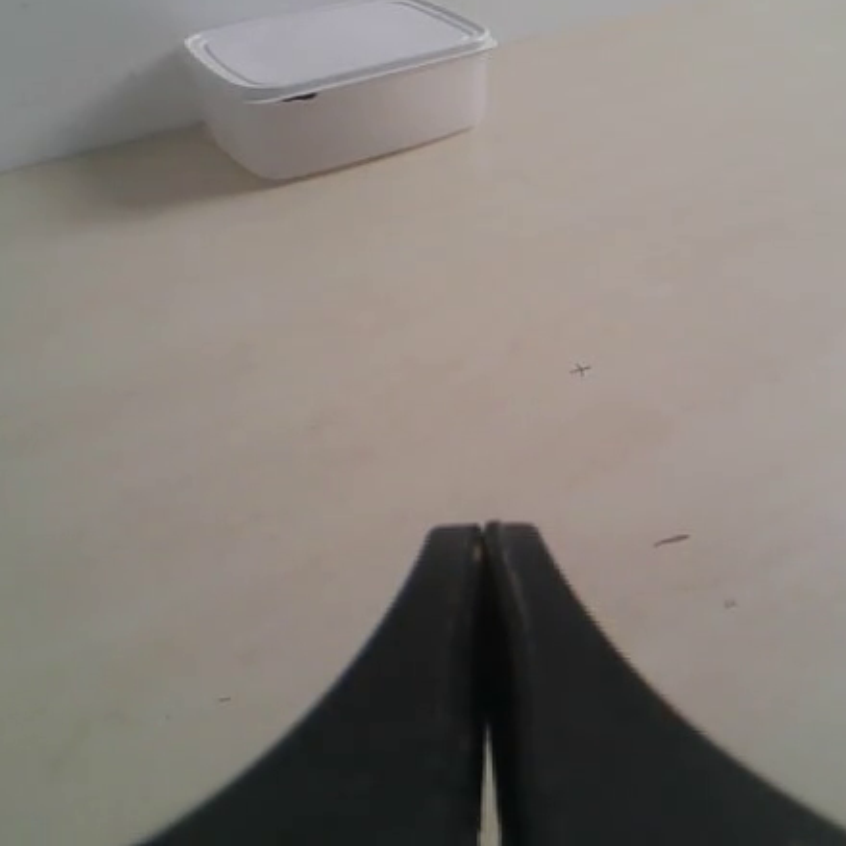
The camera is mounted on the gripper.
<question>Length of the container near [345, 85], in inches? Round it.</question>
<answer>Approximately 7 in.</answer>
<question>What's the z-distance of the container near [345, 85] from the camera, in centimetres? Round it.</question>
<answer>Approximately 58 cm.</answer>
